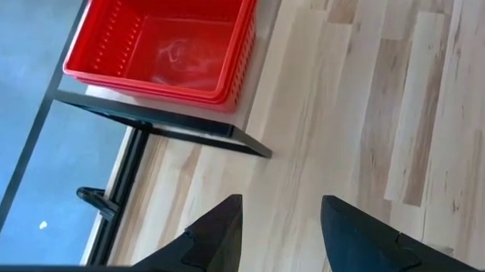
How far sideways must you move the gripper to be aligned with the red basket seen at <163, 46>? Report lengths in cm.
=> 11.7 centimeters to the left or so.
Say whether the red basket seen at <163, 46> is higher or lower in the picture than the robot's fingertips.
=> In the picture, the red basket seen at <163, 46> appears higher than the robot's fingertips.
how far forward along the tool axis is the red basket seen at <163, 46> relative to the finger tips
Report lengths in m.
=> About 0.246 meters, forward only.
